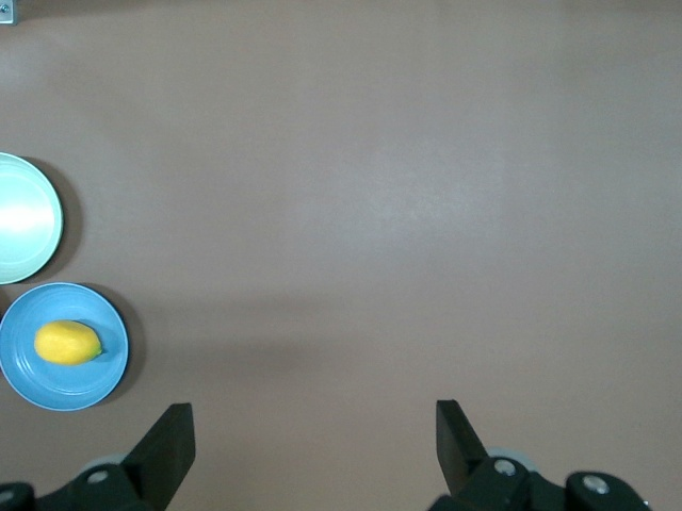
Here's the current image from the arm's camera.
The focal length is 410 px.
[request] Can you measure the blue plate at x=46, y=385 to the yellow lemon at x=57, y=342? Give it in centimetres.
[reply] 10.4 centimetres
